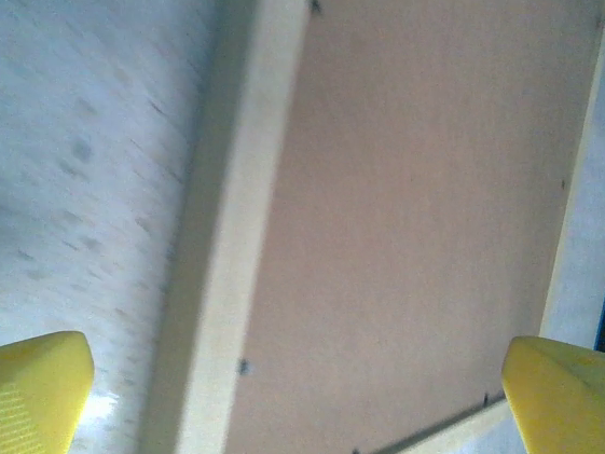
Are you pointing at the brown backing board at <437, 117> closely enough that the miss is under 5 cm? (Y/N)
N.
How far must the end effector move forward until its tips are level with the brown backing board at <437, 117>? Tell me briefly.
Roughly 15.8 cm ahead of the tips.
